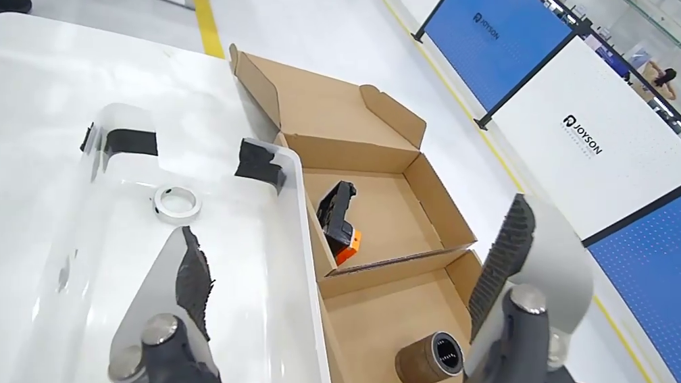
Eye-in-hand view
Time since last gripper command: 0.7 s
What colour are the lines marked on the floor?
Yellow
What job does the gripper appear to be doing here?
It seems to be sorting or moving parts between a plastic bin and a cardboard box.
What's the camera depth reading for the thing @ [340, 220] in cm?
41.6
In this image, is the cylinder @ [429, 357] narrower than 2.3 cm? (yes/no)
no
Distance of the cylinder @ [429, 357] from the lens in cm?
36.6
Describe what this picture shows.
A two-fingered gripper is held above a pale plastic bin with a ring in it and an open cardboard box holding a few parts, with partition panels in the background.
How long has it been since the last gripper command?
It has been 0.7 s since the last gripper command.
dist the cylinder @ [429, 357] to the thing @ [340, 220] in cm?
19.3
